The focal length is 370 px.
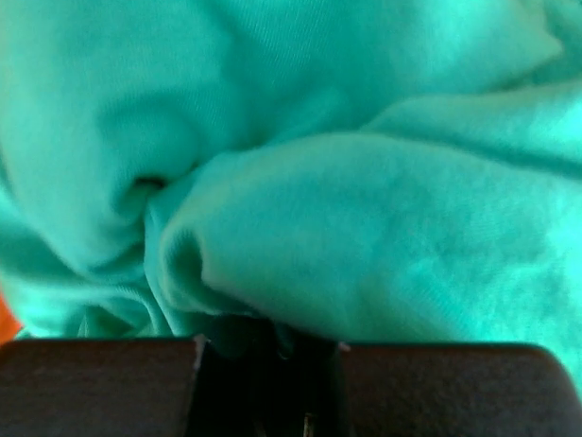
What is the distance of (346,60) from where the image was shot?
10.6 centimetres

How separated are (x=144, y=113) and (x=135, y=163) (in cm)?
1.4

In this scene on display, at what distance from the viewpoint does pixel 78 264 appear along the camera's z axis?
11.0cm

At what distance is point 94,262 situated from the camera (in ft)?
0.361

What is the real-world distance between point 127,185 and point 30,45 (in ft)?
0.148

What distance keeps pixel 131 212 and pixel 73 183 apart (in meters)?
0.018

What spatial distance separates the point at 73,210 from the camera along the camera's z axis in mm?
104

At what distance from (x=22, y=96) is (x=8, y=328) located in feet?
0.545

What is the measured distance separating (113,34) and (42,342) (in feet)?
0.305

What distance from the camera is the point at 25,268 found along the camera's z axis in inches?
4.64

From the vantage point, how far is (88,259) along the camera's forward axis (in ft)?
0.359

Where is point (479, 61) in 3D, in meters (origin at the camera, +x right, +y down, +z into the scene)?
(0.055, -0.046, 0.108)

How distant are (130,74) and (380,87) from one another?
0.227ft

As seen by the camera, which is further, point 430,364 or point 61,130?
point 61,130

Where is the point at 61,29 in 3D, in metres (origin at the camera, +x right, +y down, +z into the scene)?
(-0.061, -0.050, 0.098)

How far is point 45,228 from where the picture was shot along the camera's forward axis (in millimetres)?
108

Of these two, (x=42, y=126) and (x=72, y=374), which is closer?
(x=72, y=374)

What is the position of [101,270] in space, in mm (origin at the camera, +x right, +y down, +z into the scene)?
(-58, 16, 112)

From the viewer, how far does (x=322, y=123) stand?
0.346 ft

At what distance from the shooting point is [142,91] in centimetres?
10.0
